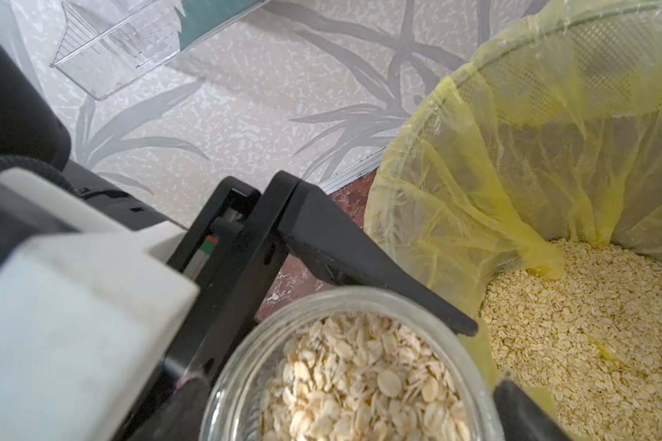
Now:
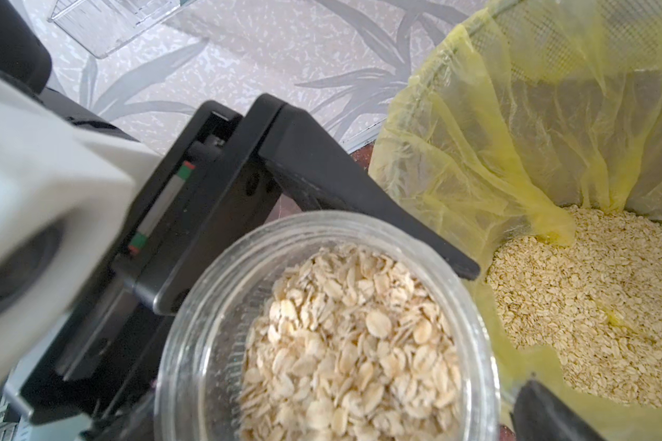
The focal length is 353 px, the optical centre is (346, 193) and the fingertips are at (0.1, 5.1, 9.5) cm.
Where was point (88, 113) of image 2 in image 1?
[100, 179]
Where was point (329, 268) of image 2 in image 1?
[339, 329]
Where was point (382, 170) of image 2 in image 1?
[378, 217]
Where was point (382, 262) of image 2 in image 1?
[388, 322]
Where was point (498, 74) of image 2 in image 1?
[485, 121]
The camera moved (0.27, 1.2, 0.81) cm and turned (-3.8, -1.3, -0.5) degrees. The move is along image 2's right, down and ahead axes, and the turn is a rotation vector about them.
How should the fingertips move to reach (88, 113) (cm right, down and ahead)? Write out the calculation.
Match in image 1: (100, 179)
Lens distortion: small, but non-square pixels can throw off triangulation
Depth by eye ≈ 15.5 cm
Right of the camera ≈ -11.3 cm
Down from the camera ≈ -3.3 cm
Offset = (right, down, depth) - fingertips = (-11.3, -3.3, 15.5) - (0.1, 5.1, 9.5) = (-11.4, -8.4, 6.0) cm
Is that point where the fingertips would close? no
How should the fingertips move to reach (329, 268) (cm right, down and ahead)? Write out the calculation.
Match in image 1: (339, 329)
Lens distortion: small, but non-square pixels can throw off triangulation
Depth by eye ≈ 10.8 cm
Right of the camera = (x - centre x) · depth / focal length = (329 - 346) · 10.8 / 353 = -0.5 cm
Down from the camera = (y - centre y) · depth / focal length = (268 - 193) · 10.8 / 353 = 2.3 cm
Offset = (right, down, depth) - fingertips = (-0.5, 2.3, 10.8) - (0.1, 5.1, 9.5) = (-0.6, -2.8, 1.3) cm
Is that point where the fingertips would close? no
